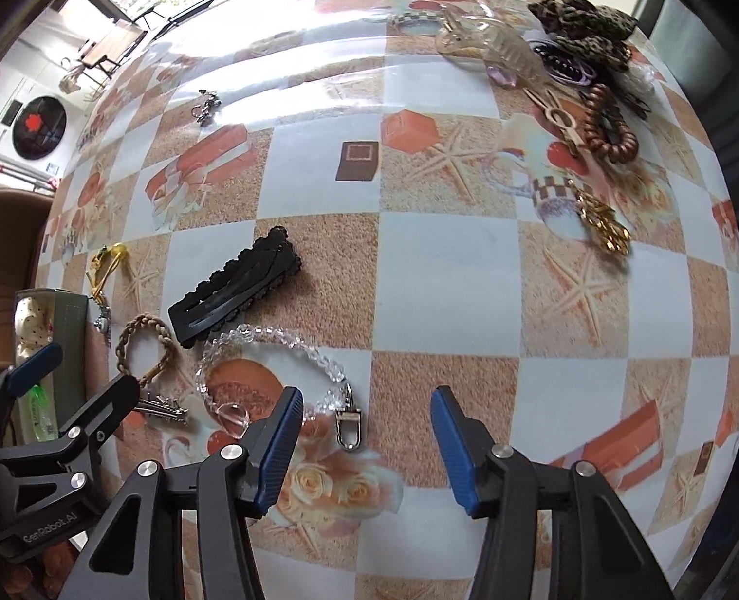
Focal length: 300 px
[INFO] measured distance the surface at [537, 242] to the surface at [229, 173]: 0.176 metres
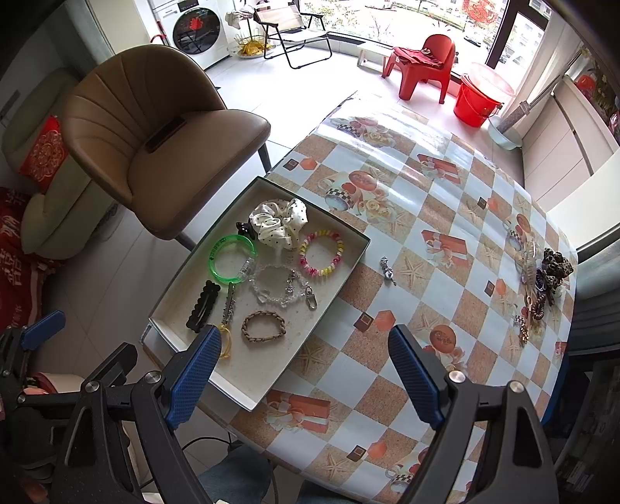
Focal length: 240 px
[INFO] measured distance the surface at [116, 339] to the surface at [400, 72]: 2.754 metres
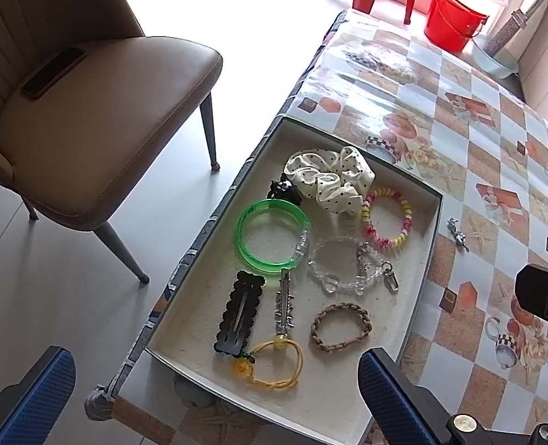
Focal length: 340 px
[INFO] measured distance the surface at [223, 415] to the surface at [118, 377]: 0.108 metres
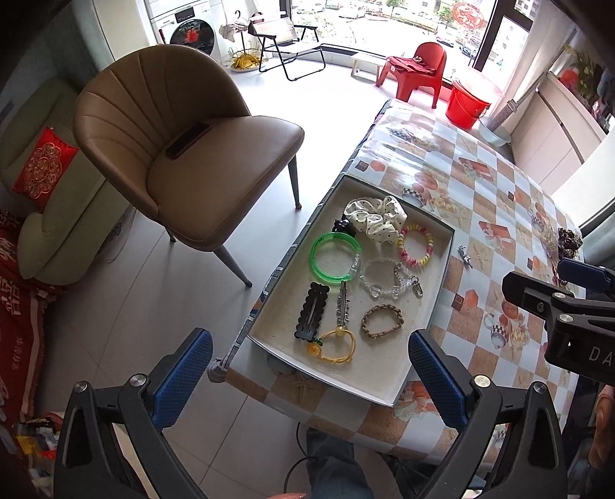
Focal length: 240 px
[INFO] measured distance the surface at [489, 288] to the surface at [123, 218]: 1.621 metres
